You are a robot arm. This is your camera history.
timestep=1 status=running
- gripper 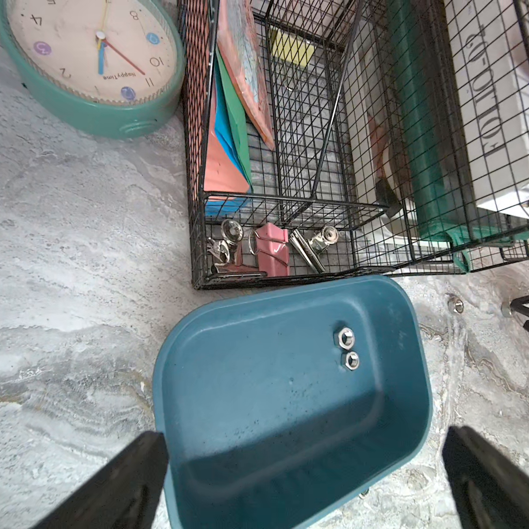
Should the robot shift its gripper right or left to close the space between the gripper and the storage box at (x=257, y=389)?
Left
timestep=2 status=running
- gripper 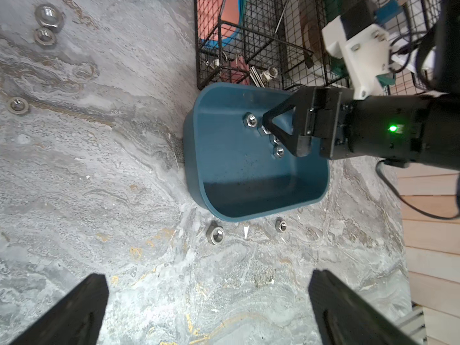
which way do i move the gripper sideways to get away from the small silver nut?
Right
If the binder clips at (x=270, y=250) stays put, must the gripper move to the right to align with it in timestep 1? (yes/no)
No
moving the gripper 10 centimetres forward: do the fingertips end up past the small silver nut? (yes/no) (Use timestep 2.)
No
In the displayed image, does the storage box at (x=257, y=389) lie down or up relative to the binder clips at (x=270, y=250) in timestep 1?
Down
